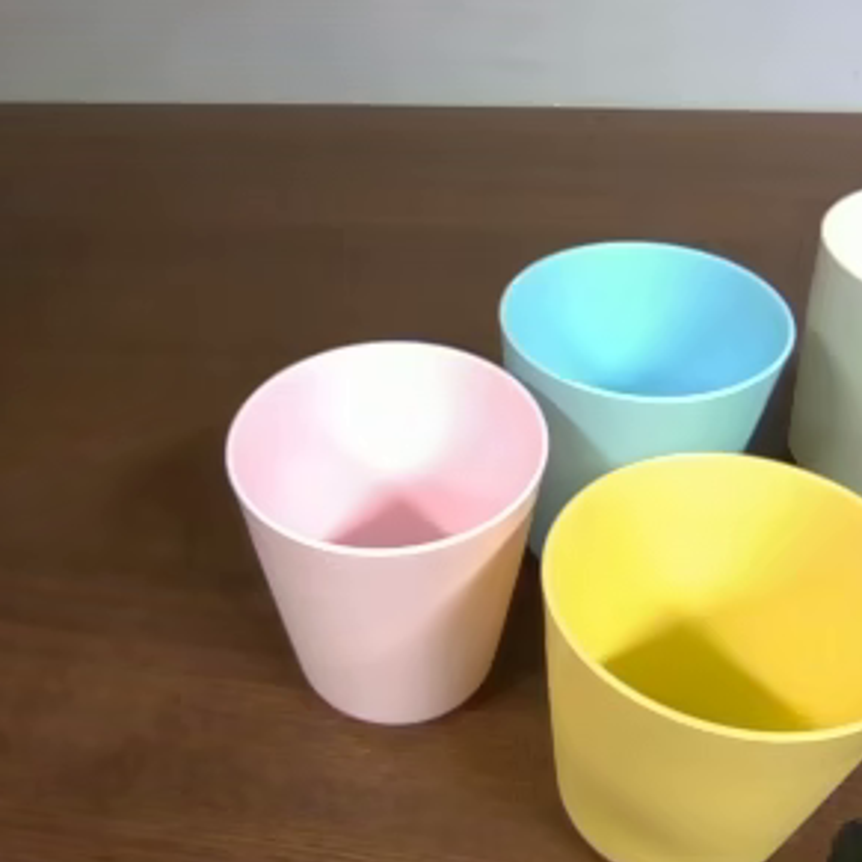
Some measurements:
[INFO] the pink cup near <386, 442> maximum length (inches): 3.8
